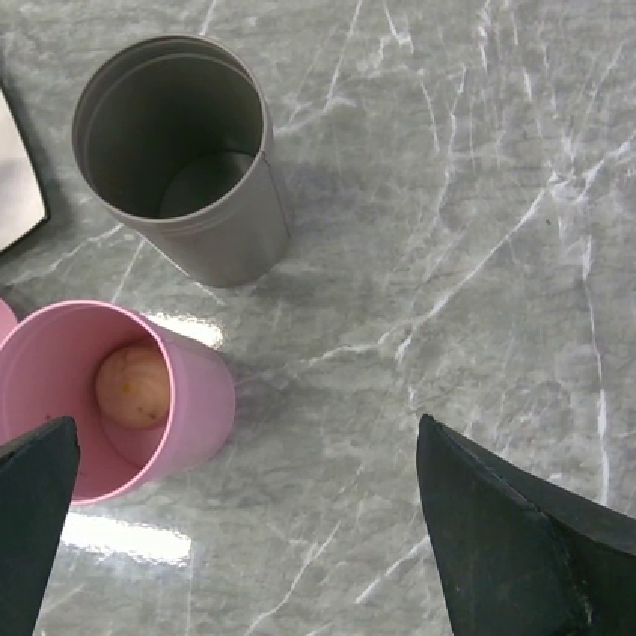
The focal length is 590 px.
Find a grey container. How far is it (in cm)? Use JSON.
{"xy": [171, 124], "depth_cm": 38.8}
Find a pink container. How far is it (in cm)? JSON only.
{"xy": [39, 377], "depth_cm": 35.2}
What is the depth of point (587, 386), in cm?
41.2
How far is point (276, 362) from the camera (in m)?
0.443
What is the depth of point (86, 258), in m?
0.471
